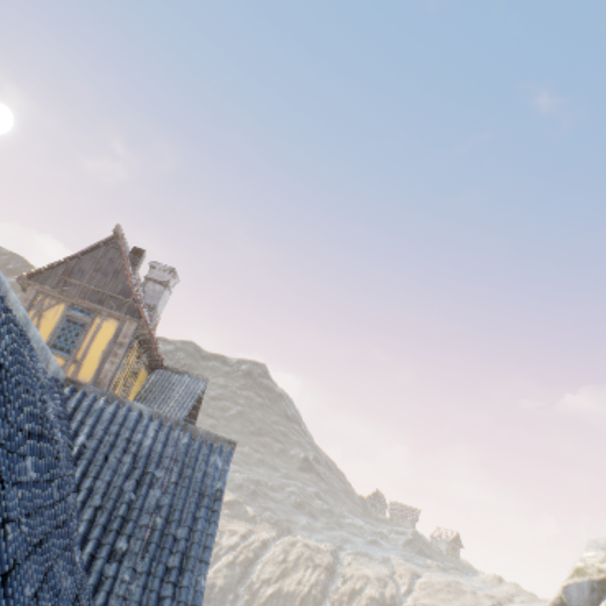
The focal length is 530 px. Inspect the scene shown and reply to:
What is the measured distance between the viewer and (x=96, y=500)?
7.41 m

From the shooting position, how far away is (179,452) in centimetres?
872

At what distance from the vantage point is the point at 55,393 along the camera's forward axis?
726 centimetres

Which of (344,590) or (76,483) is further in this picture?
(344,590)

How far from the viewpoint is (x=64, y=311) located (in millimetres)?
18410

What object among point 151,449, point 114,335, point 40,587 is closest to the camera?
point 40,587

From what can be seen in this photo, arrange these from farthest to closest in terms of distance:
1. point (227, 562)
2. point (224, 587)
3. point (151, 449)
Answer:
point (227, 562), point (224, 587), point (151, 449)

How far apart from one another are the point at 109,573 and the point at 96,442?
6.29 ft

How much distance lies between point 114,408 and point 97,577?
2660 millimetres

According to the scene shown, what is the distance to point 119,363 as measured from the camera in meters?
18.4

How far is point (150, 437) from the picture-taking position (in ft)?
28.2

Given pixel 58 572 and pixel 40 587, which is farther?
pixel 58 572

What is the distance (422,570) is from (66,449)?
287ft

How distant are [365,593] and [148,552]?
66.5 metres

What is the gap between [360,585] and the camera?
68.0m

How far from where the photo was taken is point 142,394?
22.8 metres

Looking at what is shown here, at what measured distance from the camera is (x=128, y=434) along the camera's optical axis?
843 cm

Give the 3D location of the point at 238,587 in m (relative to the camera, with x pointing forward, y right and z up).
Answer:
(62.79, -7.42, -31.89)

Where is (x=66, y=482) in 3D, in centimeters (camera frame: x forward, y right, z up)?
(596, -263, -195)

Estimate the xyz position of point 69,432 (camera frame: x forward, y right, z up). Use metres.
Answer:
(7.70, -3.38, -1.83)

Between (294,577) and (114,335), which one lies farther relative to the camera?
(294,577)

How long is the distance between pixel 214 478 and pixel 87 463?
1.95m

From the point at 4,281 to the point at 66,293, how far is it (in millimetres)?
15985
